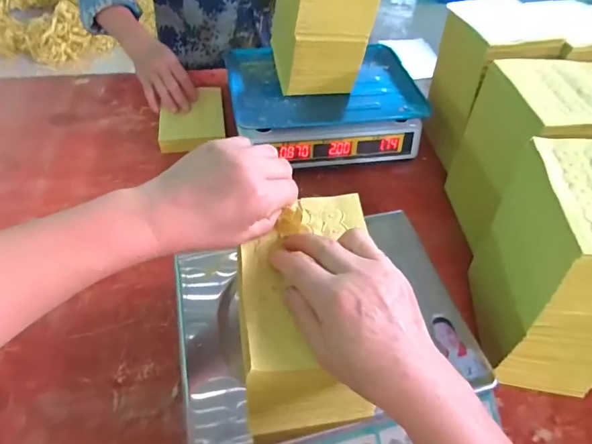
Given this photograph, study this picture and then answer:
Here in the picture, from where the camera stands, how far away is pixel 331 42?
1.957ft

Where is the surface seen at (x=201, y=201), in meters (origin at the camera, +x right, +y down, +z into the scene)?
(-0.069, -0.015, 0.281)

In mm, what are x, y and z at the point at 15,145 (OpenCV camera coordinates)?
(-494, -134, 682)

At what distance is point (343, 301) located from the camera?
258mm

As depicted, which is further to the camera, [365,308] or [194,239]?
[194,239]

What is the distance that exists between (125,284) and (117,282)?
1.1 centimetres

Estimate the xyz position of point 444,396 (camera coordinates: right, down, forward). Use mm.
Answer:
(92, 109, 241)

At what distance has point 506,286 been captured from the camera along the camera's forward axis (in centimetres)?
45.5

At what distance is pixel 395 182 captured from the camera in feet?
2.186

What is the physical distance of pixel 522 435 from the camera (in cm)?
44.0

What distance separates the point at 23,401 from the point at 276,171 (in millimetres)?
399

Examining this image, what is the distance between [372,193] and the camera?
650 mm

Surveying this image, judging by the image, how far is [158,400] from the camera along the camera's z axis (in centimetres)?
44.5

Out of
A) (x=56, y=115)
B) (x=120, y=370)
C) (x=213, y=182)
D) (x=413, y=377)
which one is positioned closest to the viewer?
(x=413, y=377)

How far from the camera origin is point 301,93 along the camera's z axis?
2.158 ft

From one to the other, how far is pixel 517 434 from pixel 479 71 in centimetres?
48.8

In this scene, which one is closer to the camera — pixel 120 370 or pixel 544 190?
pixel 544 190

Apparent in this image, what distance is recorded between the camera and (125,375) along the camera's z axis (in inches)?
18.08

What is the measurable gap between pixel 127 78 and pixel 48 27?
1.963 meters

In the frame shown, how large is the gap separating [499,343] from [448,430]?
27.3cm

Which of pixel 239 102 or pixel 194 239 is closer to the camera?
pixel 194 239

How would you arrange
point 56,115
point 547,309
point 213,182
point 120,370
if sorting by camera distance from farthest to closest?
point 56,115, point 120,370, point 547,309, point 213,182

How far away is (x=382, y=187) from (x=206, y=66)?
22.53 inches
